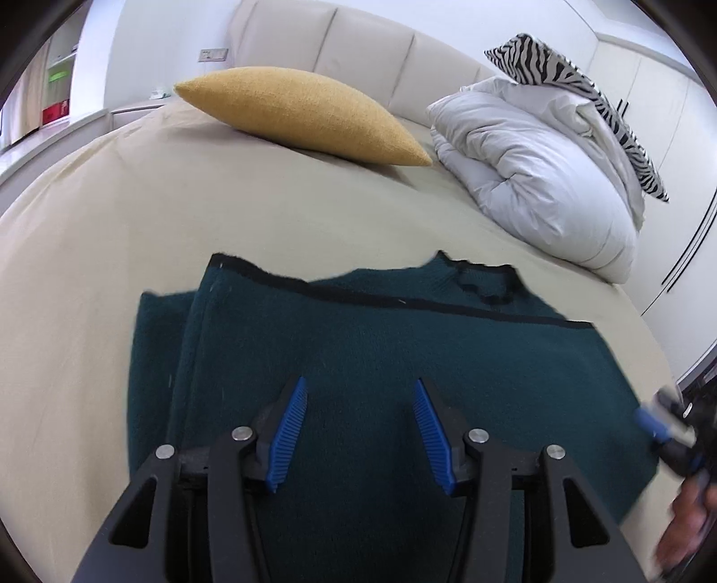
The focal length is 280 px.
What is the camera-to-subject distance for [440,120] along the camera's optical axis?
1.756 feet

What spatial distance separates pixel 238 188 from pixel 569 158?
0.524m

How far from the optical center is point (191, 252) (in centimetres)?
15.9

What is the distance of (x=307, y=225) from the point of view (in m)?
0.221

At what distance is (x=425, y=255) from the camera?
25.0 cm

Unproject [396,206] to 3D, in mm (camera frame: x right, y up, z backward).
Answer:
(46, 125, -314)

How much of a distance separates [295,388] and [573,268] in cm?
62.7

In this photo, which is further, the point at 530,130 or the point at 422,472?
the point at 530,130

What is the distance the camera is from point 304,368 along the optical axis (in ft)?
0.423

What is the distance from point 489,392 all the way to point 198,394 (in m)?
0.165

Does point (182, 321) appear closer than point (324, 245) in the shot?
Yes

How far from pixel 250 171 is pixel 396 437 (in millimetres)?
294

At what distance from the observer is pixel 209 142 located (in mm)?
304

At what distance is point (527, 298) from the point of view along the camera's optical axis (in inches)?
9.98

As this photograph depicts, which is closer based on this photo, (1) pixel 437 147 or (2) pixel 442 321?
(2) pixel 442 321

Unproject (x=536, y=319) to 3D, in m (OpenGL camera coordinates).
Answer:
(0.184, -0.009, -0.243)

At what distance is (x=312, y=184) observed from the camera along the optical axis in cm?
28.3

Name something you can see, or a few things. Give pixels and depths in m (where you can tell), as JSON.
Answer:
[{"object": "bunched white duvet", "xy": [537, 179], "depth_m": 0.344}, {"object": "mustard cushion", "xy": [304, 112], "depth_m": 0.313}, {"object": "dark teal knitted sweater", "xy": [358, 340], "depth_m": 0.151}, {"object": "zebra-print pillow", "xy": [582, 93]}, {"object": "padded headboard", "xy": [358, 45]}, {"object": "beige bed sheet", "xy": [112, 215]}]
